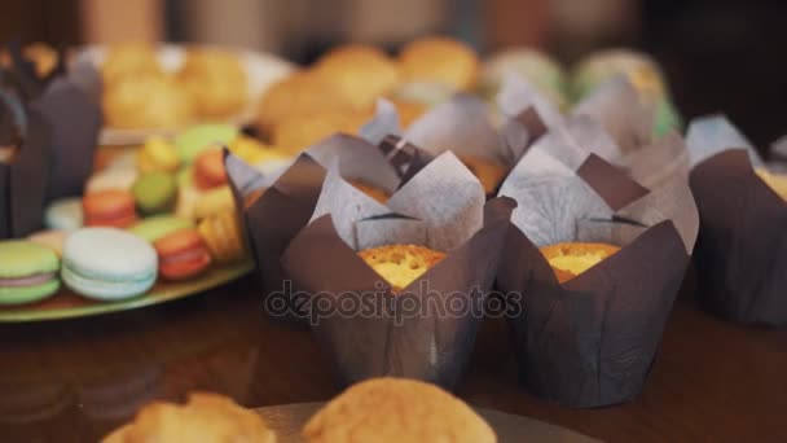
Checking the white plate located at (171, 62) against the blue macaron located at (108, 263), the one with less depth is the blue macaron.
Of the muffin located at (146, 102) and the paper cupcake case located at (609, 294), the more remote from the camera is the muffin.
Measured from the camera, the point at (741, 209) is 0.667 m away.
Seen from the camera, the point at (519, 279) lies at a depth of 0.619 m.
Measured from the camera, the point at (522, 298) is 0.621 m away.
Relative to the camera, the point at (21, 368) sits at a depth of 0.657 m.
